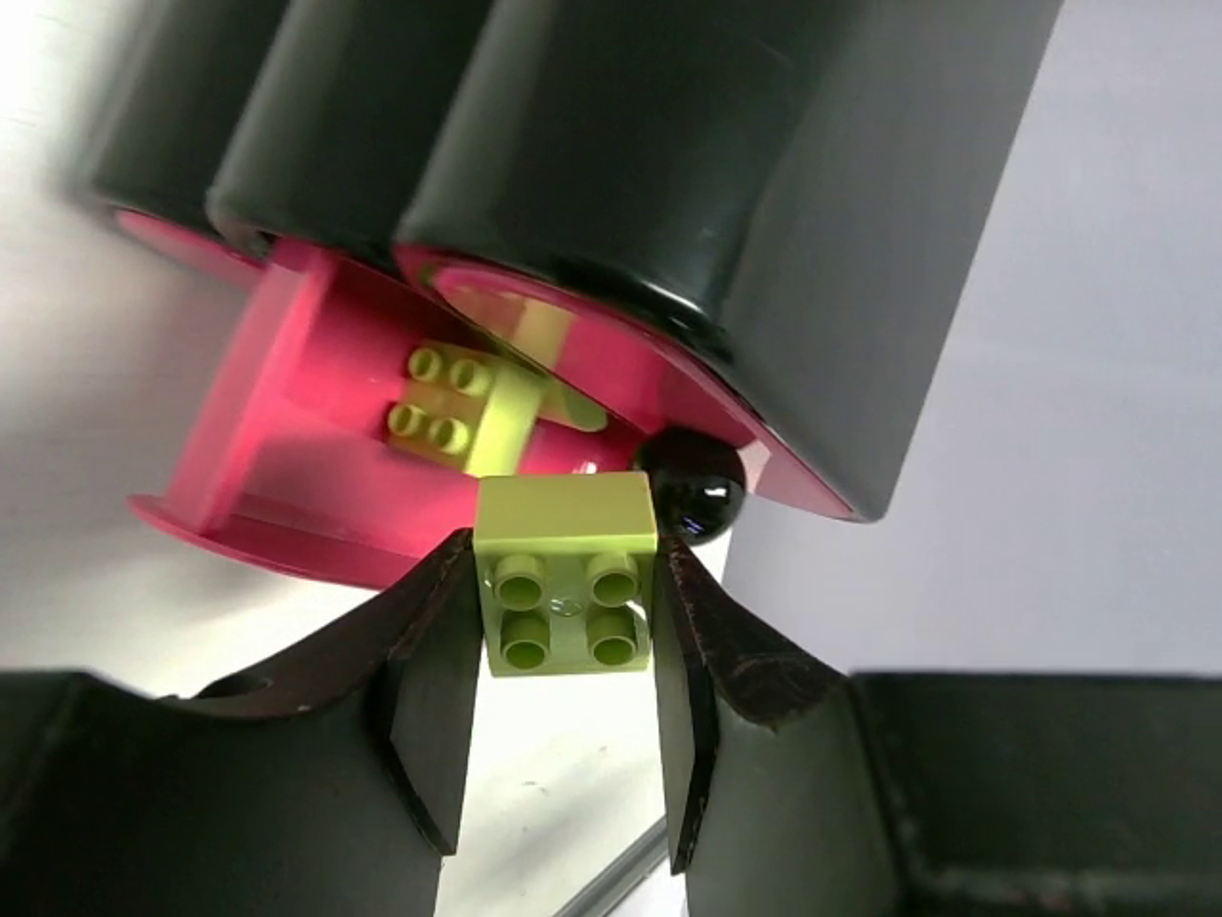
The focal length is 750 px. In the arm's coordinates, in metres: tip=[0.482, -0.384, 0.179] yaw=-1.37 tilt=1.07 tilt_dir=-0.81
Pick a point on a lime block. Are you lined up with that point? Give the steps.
Lime block: at (568, 526)
Spot straight below the gripper: (318, 466)
Offset right in the image ≈ -0.009 m, after correcting for the viewing angle (in raw pixels, the point is right of the landing spot)
Offset up in the image ≈ 0.011 m, after correcting for the viewing angle (in raw pixels, the point is below the landing spot)
Image right, in the arm's axes = (cos(yaw), sin(yaw)) = (cos(-1.37), sin(-1.37)) = (0.199, -0.980)
Image up, in the arm's axes = (-sin(yaw), cos(yaw)) = (0.980, 0.199)
Move = offset right × image right + offset up × image up = -0.009 × (0.199, -0.980) + 0.011 × (0.980, 0.199) = (0.009, 0.011) m
Goal = tip + move = (0.482, -0.384) + (0.009, 0.011) = (0.491, -0.373) m
Length of the move = √(0.009² + 0.011²) = 0.014 m
Lined up (within 0.02 m)? 0.014 < 0.02, so yes
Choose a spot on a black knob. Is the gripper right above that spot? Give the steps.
Black knob: at (688, 501)
Spot straight below the gripper: (318, 466)
Offset right in the image ≈ 0.040 m
Offset up in the image ≈ -0.004 m
Image right, in the arm's axes = (cos(yaw), sin(yaw)) = (cos(-1.37), sin(-1.37)) = (0.199, -0.980)
Image up, in the arm's axes = (-sin(yaw), cos(yaw)) = (0.980, 0.199)
Move = offset right × image right + offset up × image up = 0.040 × (0.199, -0.980) + (-0.004) × (0.980, 0.199) = (0.004, -0.040) m
Goal = tip + move = (0.482, -0.384) + (0.004, -0.040) = (0.486, -0.424) m
Length of the move = √(0.004² + (-0.040)²) = 0.040 m
Lined up (within 0.02 m)? 0.040 ≥ 0.02, so no
